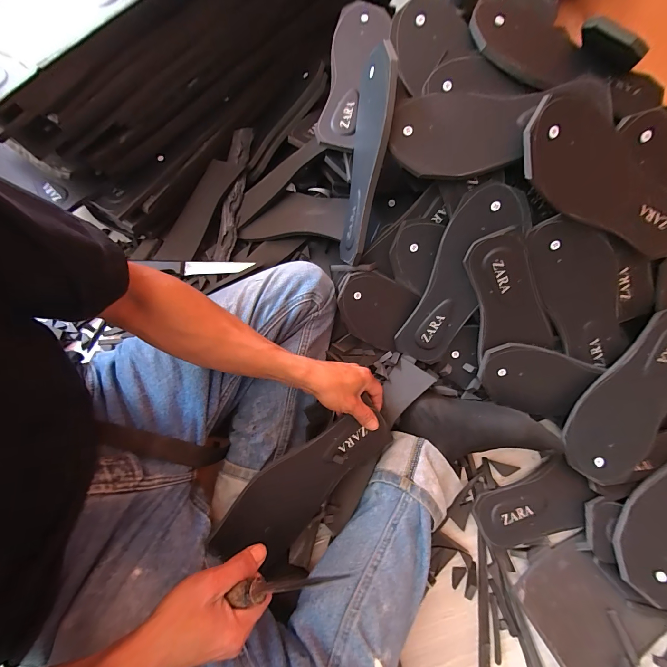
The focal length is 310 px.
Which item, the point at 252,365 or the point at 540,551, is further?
the point at 540,551

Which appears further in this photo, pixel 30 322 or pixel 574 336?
pixel 574 336

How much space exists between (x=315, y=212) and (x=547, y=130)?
333 millimetres

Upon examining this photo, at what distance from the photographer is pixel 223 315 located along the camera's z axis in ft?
1.148

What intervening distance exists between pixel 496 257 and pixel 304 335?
275 mm

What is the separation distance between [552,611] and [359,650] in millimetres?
273

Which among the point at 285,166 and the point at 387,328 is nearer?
the point at 387,328

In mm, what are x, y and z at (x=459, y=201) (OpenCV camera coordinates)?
(164, -172, 401)

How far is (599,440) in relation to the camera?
0.430 meters

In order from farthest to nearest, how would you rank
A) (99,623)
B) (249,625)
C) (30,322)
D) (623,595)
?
1. (623,595)
2. (99,623)
3. (249,625)
4. (30,322)

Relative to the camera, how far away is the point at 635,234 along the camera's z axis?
0.383 m

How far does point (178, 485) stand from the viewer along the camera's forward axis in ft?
1.212

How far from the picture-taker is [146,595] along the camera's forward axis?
31.7 centimetres

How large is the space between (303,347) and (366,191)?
8.98 inches

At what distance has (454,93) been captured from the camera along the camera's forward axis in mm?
373

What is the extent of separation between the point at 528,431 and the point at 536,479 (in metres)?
0.089

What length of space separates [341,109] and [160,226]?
1.273 feet

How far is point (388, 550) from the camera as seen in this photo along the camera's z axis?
14.27 inches

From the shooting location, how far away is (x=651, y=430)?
42.1 cm

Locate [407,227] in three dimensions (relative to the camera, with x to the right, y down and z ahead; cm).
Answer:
(10.3, -14.7, 42.7)

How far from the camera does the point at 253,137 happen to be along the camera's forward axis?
57.7 cm

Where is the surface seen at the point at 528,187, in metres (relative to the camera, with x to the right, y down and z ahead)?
(0.253, -0.190, 0.401)

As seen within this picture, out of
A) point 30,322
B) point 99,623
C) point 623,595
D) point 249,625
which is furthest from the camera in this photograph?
point 623,595
